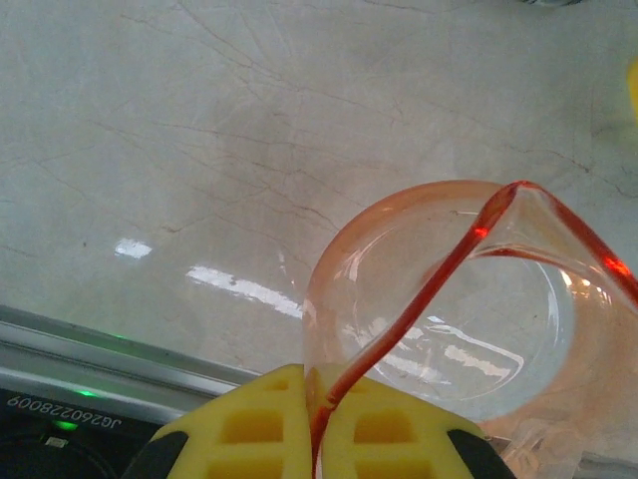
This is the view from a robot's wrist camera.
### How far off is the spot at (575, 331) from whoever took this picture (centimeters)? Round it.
21 cm

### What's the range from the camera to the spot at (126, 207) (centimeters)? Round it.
16 cm

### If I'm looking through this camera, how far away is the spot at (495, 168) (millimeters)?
181 mm

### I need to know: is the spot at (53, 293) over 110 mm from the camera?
Yes

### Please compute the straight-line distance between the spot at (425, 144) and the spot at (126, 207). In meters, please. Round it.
0.13 m

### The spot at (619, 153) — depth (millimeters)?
189 mm

